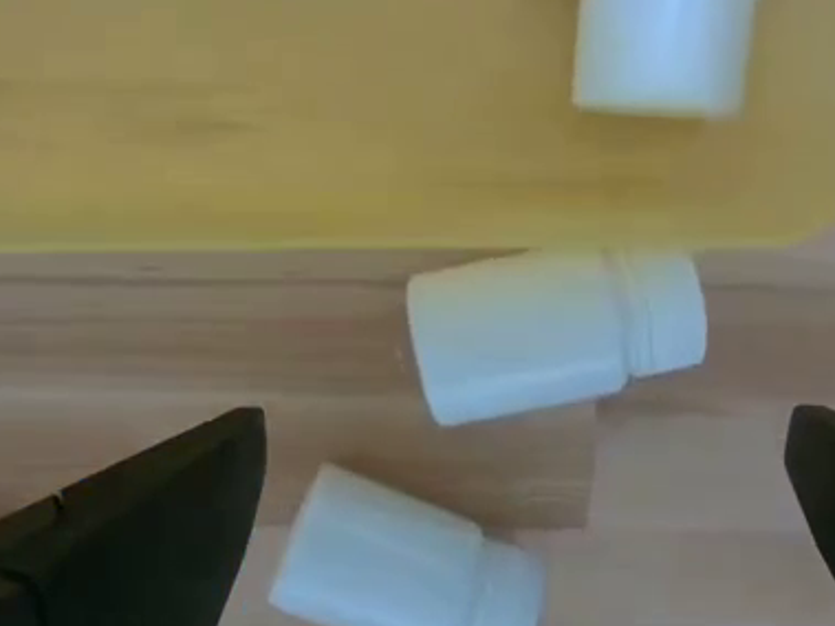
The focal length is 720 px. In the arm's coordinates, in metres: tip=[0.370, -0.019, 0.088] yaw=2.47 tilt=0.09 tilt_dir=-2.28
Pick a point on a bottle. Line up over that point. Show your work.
Bottle: pixel (538, 325)
Going straight down, the gripper lands at: (506, 318)
Offset right in the picture ≈ 0.008 m
Offset up in the picture ≈ -0.002 m
Picture right, in the arm's axes = (cos(yaw), sin(yaw)) = (cos(2.47), sin(2.47)) = (-0.783, 0.622)
Picture up, in the arm's axes = (-sin(yaw), cos(yaw)) = (-0.622, -0.783)
Move = offset right · picture right + offset up · picture up = 0.008 · (-0.783, 0.622) + (-0.002) · (-0.622, -0.783) = (-0.005, 0.007) m
Target = tip + move = (0.370, -0.019) + (-0.005, 0.007) = (0.365, -0.012) m
Length of the move = √((-0.005)² + 0.007²) = 0.009 m
Lined up before the move (within 0.02 m)? 0.009 < 0.02, so yes
